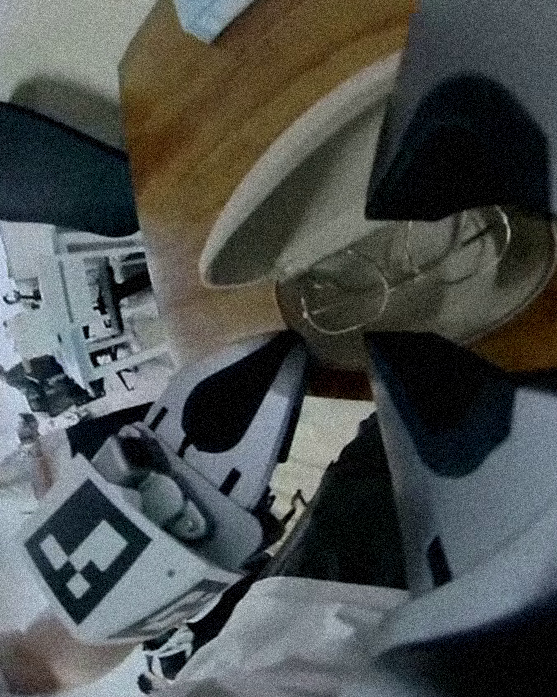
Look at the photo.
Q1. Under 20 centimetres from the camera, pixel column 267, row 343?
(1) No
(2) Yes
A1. 2

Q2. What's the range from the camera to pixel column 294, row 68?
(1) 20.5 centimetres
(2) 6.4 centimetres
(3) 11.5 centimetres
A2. 3

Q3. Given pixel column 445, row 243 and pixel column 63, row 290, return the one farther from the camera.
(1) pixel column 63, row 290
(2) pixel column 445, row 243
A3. 1

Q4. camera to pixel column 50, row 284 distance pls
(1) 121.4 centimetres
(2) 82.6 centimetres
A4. 2

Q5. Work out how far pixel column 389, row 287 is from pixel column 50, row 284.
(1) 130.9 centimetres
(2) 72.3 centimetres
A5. 1

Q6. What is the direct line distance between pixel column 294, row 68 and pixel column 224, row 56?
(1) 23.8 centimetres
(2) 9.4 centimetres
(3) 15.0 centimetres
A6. 2

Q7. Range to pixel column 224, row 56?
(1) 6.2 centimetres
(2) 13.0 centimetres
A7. 2

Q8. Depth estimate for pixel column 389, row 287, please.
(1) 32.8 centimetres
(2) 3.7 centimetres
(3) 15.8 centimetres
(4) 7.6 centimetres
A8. 3

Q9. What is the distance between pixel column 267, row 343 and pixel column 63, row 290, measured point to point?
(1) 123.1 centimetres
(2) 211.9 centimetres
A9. 1

